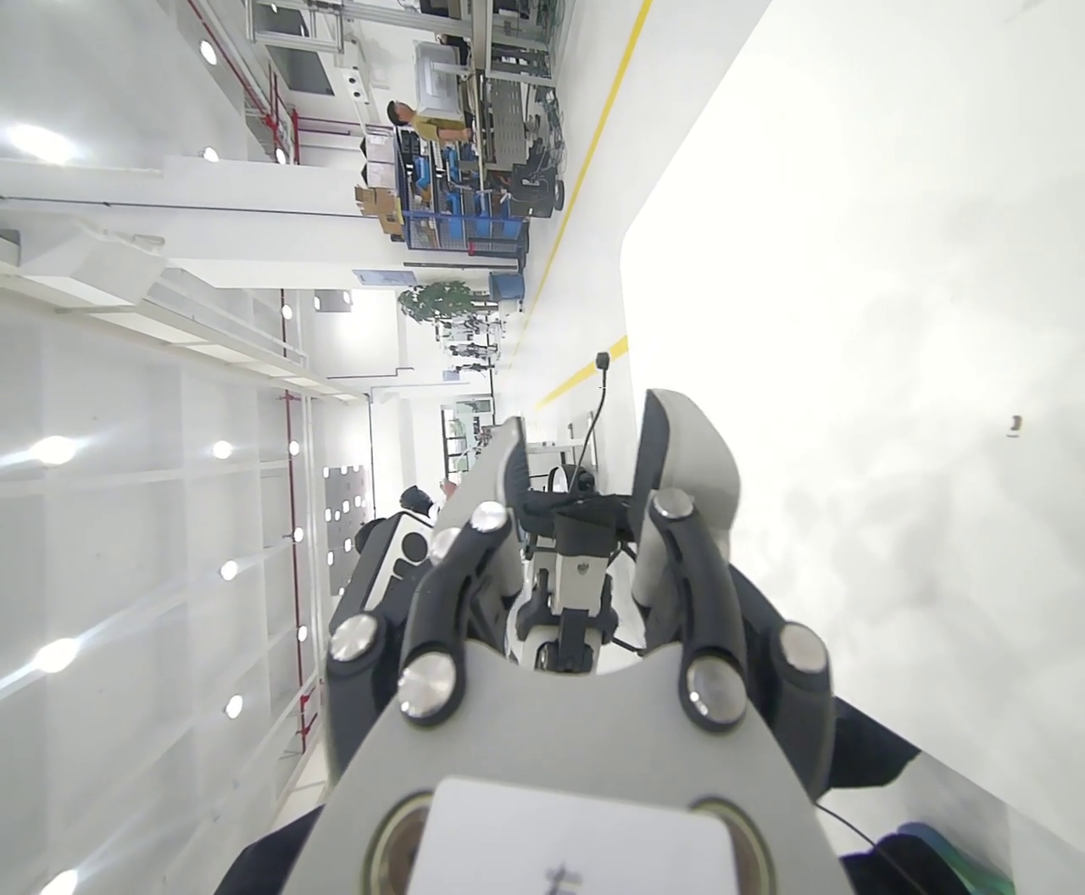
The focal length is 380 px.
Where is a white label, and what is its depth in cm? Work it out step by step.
Location: (492, 837)
Endpoints: (423, 836), (728, 836)
Size in the image = 728 − 423 = 305 px
Physical size ≈ 3.5 cm
Depth = focal length × physical size ÷ size in the image = 380 × 3.5 ÷ 305 = 4.4 cm
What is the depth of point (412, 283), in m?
5.052
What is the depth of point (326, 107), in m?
5.749
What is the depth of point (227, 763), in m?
4.309
